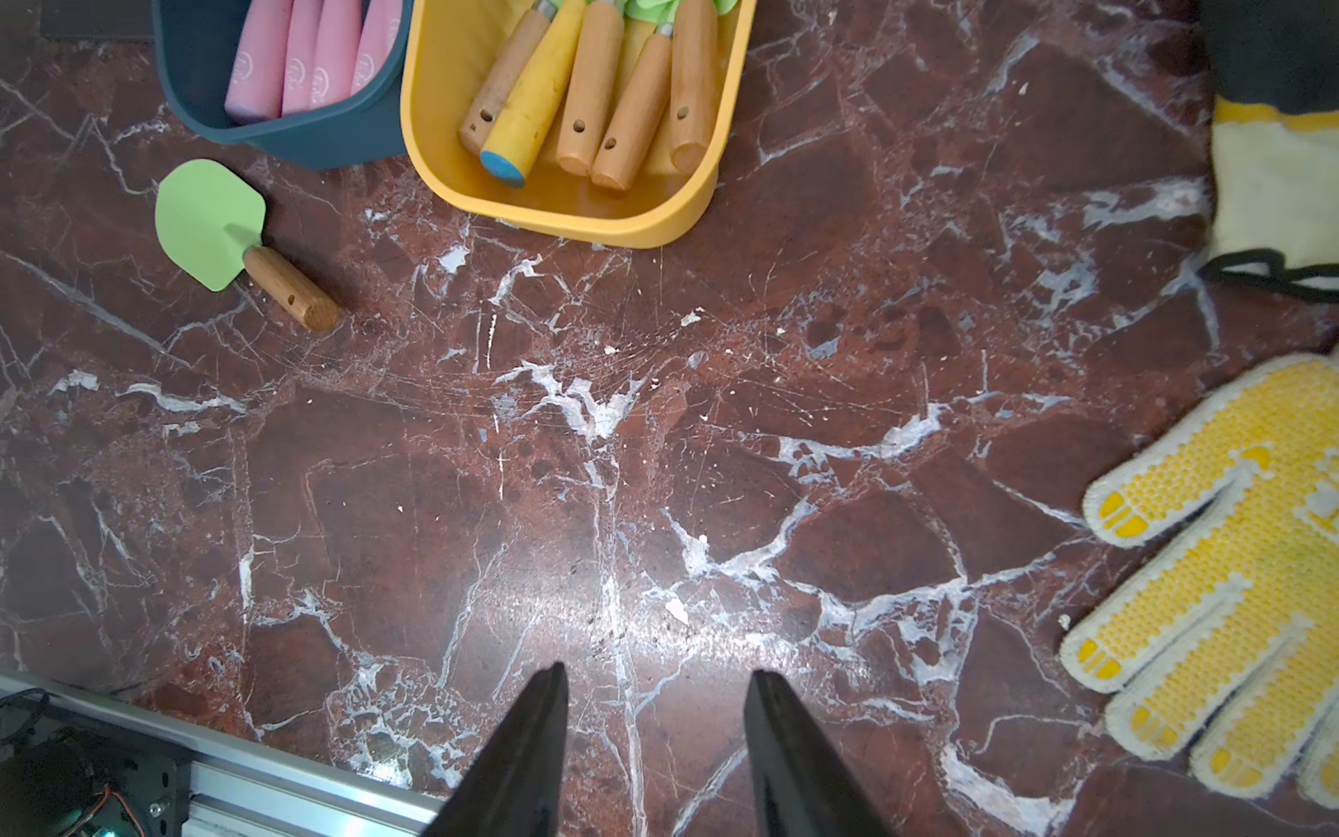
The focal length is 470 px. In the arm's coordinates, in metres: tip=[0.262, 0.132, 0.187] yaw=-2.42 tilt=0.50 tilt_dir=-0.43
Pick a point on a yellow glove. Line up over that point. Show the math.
Yellow glove: pixel (1192, 623)
Where the gripper would land: (725, 511)
Gap right in the picture ≈ 0.221 m
Gap up in the picture ≈ -0.039 m
Picture right, in the arm's axes = (cos(yaw), sin(yaw)) = (cos(-2.42), sin(-2.42)) = (-0.751, -0.661)
Picture up, in the arm's axes = (-sin(yaw), cos(yaw)) = (0.661, -0.751)
Move = gap right * picture right + gap up * picture up = 0.221 * (-0.751, -0.661) + (-0.039) * (0.661, -0.751) = (-0.192, -0.117) m
New position = tip + move = (0.262, 0.132) + (-0.192, -0.117) = (0.070, 0.015) m
Length of the move = sqrt((-0.192)^2 + (-0.117)^2) = 0.225 m
Lined up already (within 0.02 m)? 0.225 >= 0.02, so no
